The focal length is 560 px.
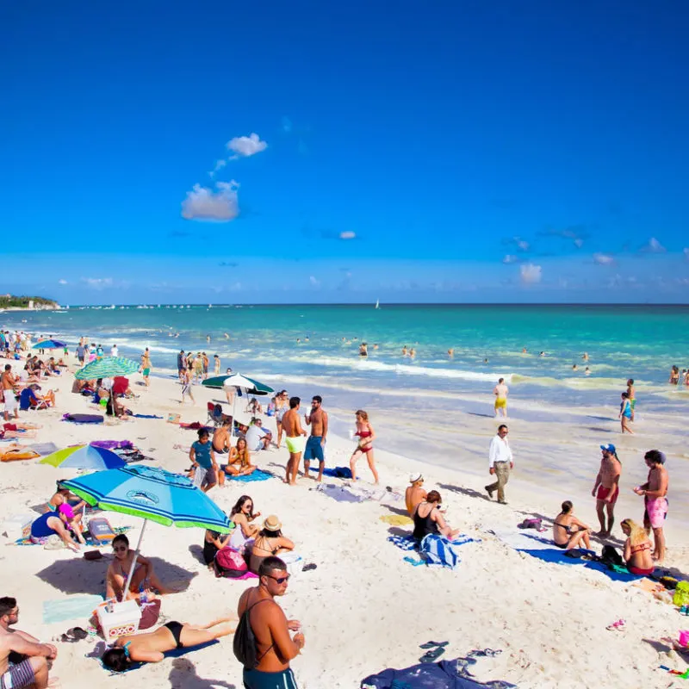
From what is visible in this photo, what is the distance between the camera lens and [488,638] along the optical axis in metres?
5.75

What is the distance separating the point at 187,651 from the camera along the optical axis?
530cm

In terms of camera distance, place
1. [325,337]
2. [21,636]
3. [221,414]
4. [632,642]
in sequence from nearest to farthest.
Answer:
[21,636] → [632,642] → [221,414] → [325,337]

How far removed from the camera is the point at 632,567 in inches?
287

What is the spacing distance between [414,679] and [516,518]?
195 inches

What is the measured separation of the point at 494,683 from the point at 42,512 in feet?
22.3

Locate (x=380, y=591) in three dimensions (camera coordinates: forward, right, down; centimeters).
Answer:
(673, 43, 295)

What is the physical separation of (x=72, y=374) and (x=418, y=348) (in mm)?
31734

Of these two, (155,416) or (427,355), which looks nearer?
(155,416)

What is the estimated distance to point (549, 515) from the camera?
9641 millimetres

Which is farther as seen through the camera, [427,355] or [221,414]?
[427,355]

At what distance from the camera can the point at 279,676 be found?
3672 mm

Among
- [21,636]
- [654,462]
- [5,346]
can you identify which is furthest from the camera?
[5,346]

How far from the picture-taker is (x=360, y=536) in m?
8.27

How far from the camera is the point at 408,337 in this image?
218 feet

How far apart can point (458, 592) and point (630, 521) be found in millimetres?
2751

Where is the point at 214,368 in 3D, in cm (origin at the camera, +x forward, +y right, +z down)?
(3284, -755, 138)

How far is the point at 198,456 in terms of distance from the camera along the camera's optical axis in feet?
31.4

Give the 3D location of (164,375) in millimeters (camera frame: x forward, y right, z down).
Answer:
(28969, -9231, 1616)

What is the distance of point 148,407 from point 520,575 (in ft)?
46.8

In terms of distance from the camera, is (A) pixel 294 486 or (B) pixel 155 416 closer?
(A) pixel 294 486

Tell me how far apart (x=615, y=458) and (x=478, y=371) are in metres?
24.7

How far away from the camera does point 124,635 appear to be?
542 centimetres
